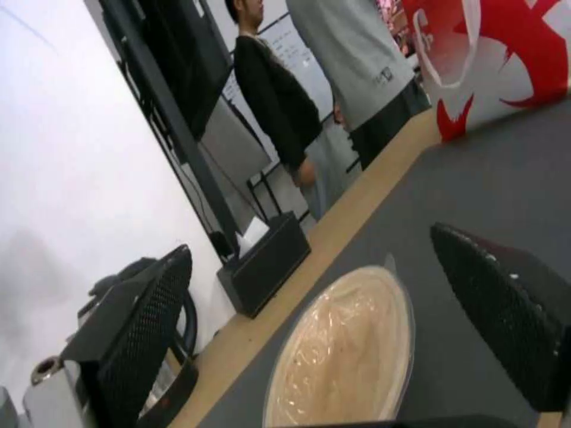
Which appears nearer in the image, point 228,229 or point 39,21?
point 39,21

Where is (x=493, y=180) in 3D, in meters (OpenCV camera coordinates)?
(0.326, -0.049, 0.448)

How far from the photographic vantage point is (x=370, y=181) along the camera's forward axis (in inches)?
33.49

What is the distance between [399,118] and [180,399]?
3.668 feet

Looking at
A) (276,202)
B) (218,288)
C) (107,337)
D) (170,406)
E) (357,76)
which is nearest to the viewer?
(107,337)

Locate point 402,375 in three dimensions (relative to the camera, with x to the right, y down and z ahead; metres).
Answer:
(0.091, 0.090, 0.222)

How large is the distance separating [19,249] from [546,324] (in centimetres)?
79.6

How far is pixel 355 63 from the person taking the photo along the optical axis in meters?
1.17

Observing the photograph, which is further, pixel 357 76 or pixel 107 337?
pixel 357 76

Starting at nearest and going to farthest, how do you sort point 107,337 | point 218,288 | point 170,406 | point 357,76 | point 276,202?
point 107,337, point 170,406, point 218,288, point 357,76, point 276,202

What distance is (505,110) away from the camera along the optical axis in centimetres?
57.0

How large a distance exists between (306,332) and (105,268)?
522 millimetres

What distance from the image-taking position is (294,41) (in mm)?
2958

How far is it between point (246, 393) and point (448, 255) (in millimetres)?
423

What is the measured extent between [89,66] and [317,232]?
0.64 meters

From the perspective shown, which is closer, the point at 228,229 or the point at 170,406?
the point at 170,406

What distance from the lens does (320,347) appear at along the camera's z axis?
34.3 cm

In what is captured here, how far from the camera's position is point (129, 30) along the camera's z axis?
78.7 centimetres

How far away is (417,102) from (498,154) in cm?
82.4

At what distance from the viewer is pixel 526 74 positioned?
51.5cm

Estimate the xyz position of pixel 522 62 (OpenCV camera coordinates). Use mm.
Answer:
(425, -215, 510)

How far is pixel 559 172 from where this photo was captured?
36.8 cm

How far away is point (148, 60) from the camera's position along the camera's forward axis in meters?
0.81
